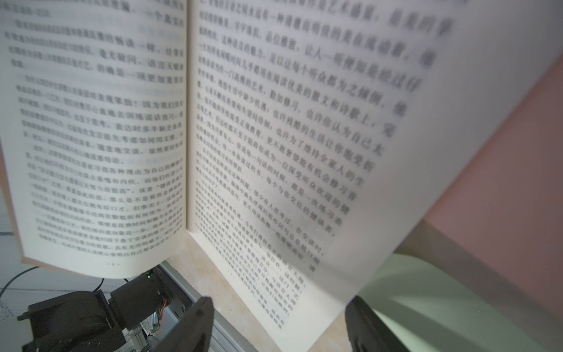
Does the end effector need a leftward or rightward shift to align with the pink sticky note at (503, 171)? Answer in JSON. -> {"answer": "right"}
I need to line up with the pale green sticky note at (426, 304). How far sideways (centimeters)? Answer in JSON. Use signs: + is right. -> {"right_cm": 5.8}
